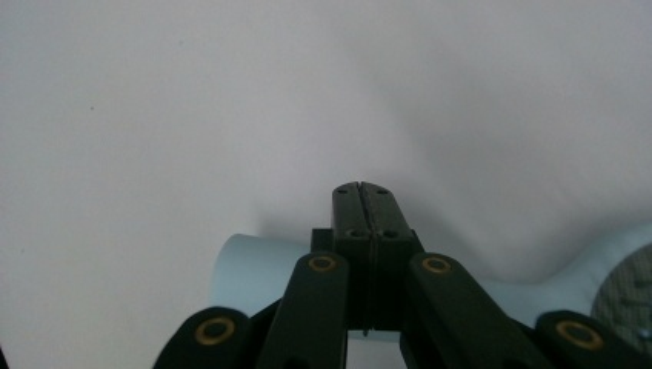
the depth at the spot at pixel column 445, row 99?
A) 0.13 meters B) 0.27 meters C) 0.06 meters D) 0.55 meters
A
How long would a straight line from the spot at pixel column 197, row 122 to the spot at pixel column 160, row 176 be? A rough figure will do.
0.03 meters.
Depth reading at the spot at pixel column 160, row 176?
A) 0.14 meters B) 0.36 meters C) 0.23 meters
A
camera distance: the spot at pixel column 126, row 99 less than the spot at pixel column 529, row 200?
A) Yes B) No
B
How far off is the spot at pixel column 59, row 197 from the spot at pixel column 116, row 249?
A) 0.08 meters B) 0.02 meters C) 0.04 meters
C
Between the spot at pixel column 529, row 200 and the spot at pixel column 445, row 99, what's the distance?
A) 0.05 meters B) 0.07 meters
A
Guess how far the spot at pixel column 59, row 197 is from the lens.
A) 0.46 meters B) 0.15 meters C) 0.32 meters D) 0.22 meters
B
